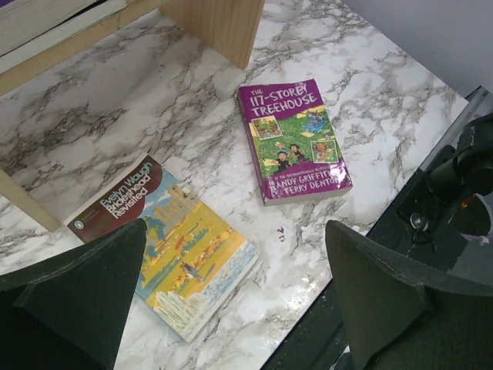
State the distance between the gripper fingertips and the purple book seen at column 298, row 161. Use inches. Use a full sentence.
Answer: From the fingertips, the distance to the purple book seen at column 298, row 161 comes to 12.2 in.
